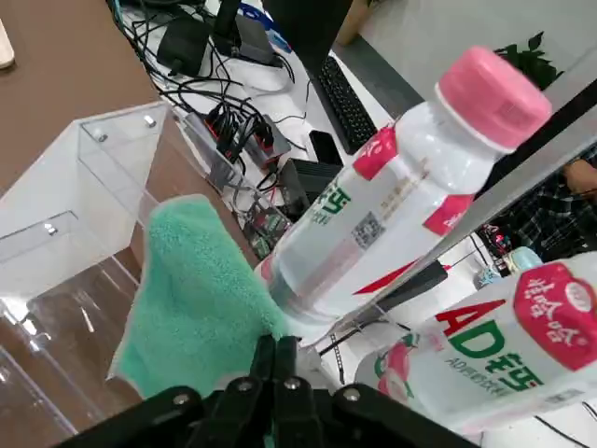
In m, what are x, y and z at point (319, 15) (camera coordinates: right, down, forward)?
(0.040, -0.427, 0.729)

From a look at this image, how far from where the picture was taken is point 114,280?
1.334ft

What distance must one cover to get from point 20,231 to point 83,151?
8.2 centimetres

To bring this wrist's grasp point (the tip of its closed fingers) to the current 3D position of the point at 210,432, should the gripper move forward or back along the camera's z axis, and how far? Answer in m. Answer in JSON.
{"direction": "back", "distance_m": 0.075}

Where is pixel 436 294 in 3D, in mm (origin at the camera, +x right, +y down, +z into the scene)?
(254, 129, 672)

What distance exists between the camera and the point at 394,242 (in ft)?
0.524

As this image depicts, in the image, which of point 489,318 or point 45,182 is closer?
point 489,318

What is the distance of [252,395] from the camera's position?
104 mm

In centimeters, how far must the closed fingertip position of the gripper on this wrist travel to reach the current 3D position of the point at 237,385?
5.0

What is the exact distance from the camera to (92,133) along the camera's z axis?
249 mm

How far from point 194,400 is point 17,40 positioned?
26.83 inches

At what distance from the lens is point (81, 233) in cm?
33.4

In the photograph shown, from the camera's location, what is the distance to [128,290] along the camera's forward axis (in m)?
0.408

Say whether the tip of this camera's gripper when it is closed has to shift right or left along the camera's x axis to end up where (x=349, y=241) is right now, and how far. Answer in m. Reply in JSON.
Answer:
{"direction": "right", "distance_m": 0.032}

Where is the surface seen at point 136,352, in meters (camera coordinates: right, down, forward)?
(-0.081, 0.063, 0.179)

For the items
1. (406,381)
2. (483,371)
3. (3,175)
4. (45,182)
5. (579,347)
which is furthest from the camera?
(3,175)

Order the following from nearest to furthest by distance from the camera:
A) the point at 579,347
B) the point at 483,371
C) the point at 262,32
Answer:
the point at 579,347 → the point at 483,371 → the point at 262,32

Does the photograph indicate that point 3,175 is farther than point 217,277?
Yes

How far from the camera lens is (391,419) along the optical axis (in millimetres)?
91

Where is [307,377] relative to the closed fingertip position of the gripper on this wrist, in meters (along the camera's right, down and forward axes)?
(0.018, 0.128, 0.276)

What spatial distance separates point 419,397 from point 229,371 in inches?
4.21

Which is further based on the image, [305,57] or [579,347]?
[305,57]

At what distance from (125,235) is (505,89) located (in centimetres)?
39.9

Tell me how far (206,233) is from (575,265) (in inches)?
6.47

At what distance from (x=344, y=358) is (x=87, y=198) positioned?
37.1 centimetres

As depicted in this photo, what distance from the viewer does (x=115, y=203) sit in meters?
0.340

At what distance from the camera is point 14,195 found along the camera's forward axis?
0.791 feet
